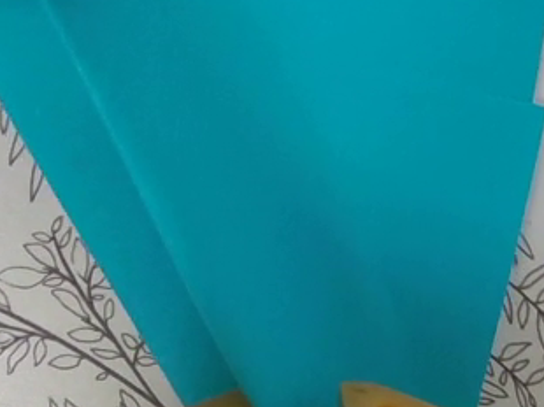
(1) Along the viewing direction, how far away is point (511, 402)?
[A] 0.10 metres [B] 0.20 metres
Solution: A
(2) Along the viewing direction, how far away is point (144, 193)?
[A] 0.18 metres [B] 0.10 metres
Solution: B
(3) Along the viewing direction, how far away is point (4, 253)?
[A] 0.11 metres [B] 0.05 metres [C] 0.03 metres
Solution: A
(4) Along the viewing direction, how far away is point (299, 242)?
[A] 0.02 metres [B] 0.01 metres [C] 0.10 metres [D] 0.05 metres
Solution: C
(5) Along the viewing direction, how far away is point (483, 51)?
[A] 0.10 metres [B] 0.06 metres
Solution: A
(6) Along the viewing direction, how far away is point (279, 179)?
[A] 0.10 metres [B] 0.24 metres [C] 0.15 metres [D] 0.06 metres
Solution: A
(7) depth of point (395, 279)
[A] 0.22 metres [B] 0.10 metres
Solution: B
